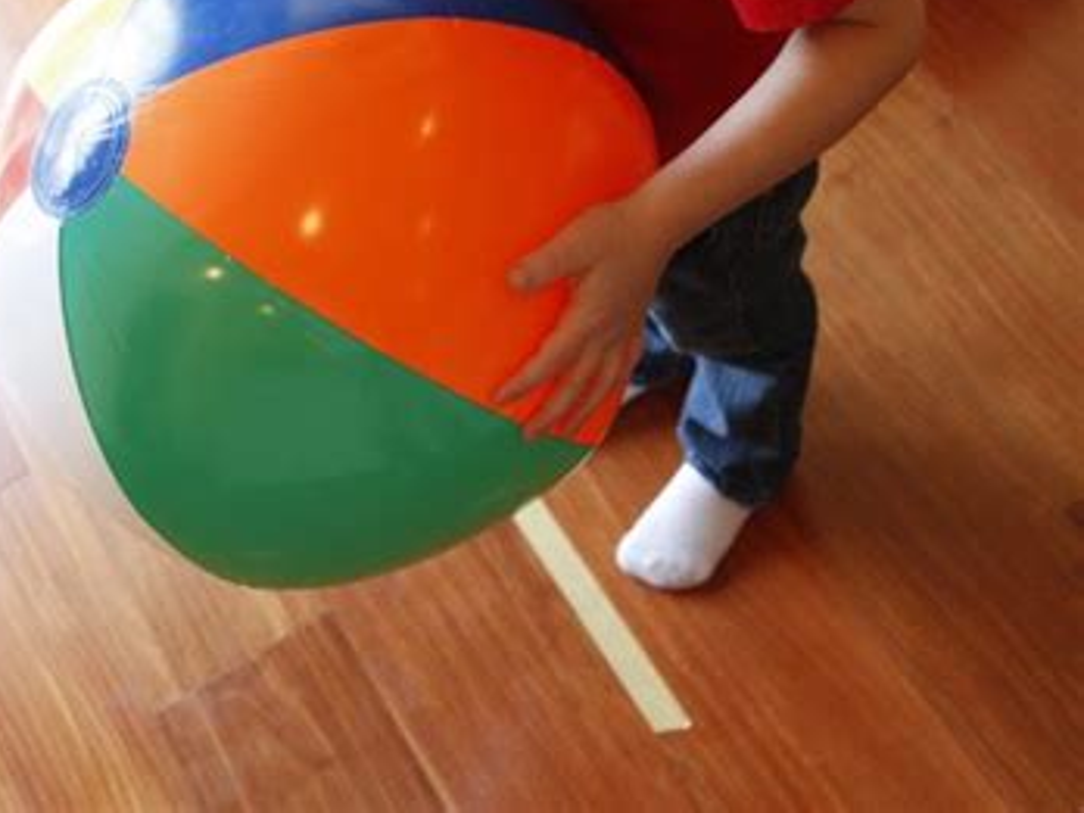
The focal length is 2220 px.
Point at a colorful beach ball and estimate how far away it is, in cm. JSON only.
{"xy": [294, 232], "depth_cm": 102.3}
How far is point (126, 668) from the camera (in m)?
1.57
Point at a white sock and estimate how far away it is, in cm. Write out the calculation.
Pixel: (680, 534)
Endpoints: (637, 577), (724, 496)
Apparent size = √((724 - 637)² + (577 - 496)²) = 119 px
True size ≈ 8.1 cm
Depth = focal length × true size / apparent size = 2220 × 8.1 / 119 = 151.1 cm
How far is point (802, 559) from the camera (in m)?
1.53
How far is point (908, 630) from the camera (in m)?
1.49
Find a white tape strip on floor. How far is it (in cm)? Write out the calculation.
Pixel: (602, 621)
Endpoints: (527, 506), (677, 730)
Apparent size = √((677 - 527)² + (730 - 506)²) = 270 px
True size ≈ 18.5 cm
Depth = focal length × true size / apparent size = 2220 × 18.5 / 270 = 152.1 cm
